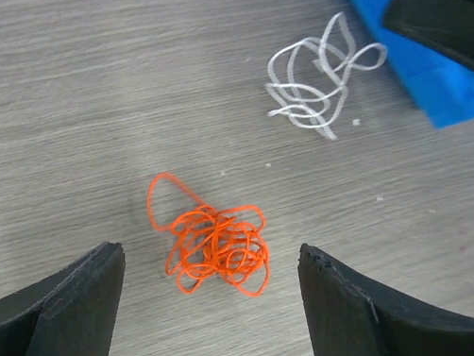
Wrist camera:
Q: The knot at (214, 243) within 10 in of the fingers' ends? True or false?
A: True.
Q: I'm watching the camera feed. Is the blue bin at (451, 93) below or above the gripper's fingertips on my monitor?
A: Above.
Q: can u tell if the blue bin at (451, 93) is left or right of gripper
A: Right.
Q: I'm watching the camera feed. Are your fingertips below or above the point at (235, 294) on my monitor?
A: Above.
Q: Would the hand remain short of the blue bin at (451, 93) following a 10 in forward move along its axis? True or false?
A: False.
